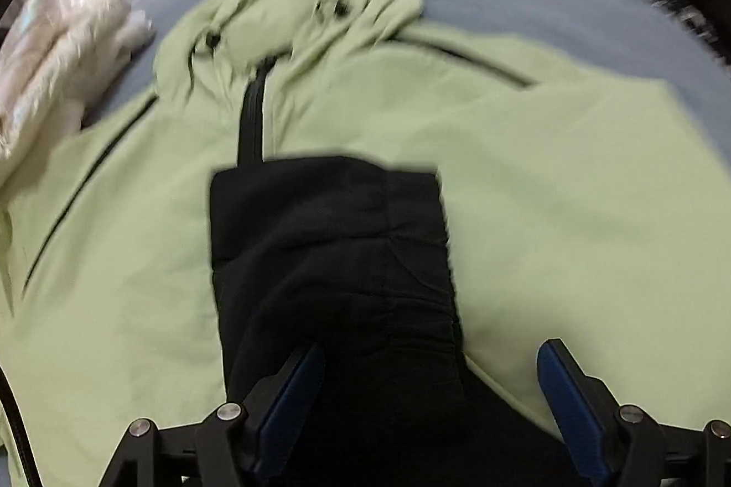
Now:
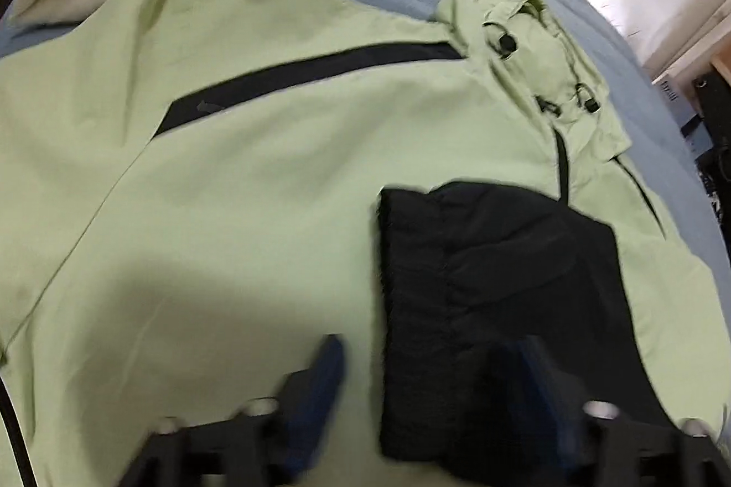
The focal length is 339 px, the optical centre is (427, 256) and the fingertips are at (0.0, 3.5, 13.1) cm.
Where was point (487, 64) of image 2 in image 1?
[187, 84]
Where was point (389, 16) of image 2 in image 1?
[114, 117]
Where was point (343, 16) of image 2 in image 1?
[86, 149]
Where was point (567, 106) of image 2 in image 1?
[299, 39]
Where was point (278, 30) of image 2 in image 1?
[55, 195]
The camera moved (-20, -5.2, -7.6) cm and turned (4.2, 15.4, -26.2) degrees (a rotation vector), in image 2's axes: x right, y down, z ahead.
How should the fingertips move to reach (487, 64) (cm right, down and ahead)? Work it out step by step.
Same point in image 1: (187, 84)
Lens distortion: too large to triangulate
Estimated depth ≈ 22.4 cm
Right of the camera ≈ 4.6 cm
Down from the camera ≈ -14.5 cm
From the fingertips = (right, down, depth) - fingertips = (4.6, -14.5, 22.4) - (0.0, 3.5, 13.1) = (4.6, -18.0, 9.3) cm
Is that point where the fingertips would close? no
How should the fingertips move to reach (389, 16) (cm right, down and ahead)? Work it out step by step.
Same point in image 1: (114, 117)
Lens distortion: too large to triangulate
Estimated depth ≈ 19.7 cm
Right of the camera ≈ -2.7 cm
Down from the camera ≈ -17.2 cm
From the fingertips = (right, down, depth) - fingertips = (-2.7, -17.2, 19.7) - (0.0, 3.5, 13.1) = (-2.7, -20.7, 6.6) cm
Is that point where the fingertips would close? no
